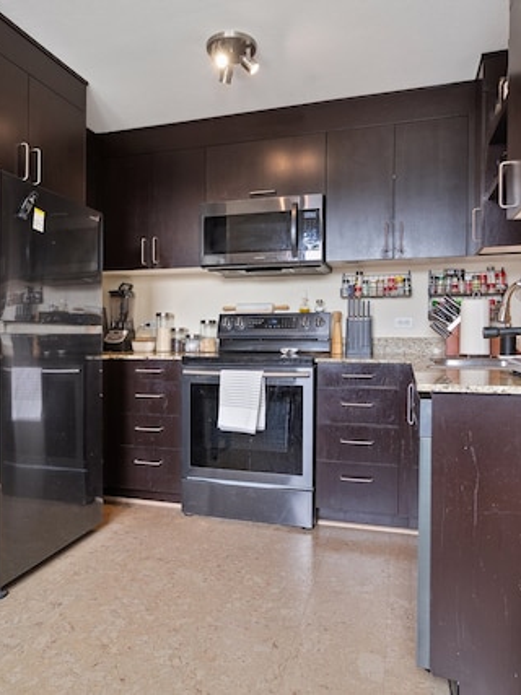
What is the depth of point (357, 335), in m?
2.98
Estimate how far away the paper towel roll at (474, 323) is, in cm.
258.8
